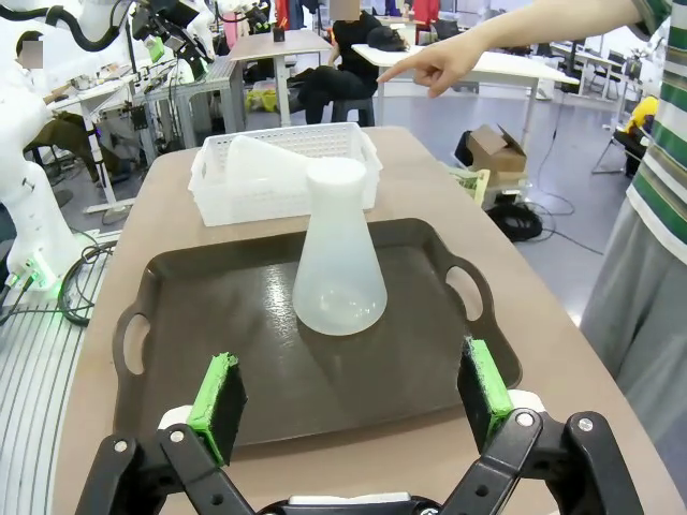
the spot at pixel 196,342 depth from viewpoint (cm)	40.2
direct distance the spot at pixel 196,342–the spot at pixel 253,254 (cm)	14.6
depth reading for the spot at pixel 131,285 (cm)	47.6
